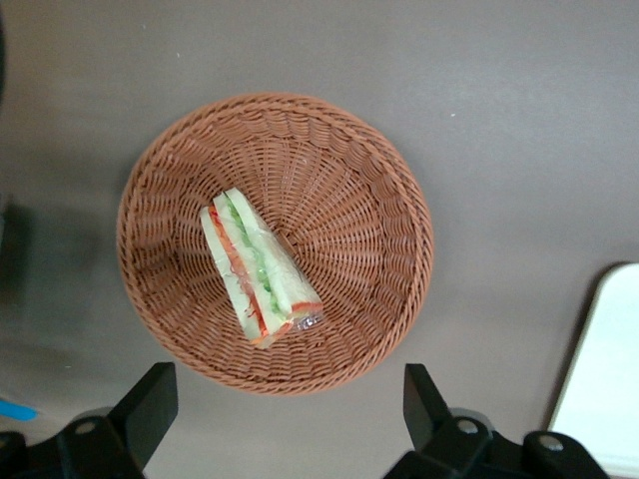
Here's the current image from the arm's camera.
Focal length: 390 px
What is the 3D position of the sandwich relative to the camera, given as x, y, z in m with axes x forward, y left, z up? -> 0.322, 0.053, -0.019
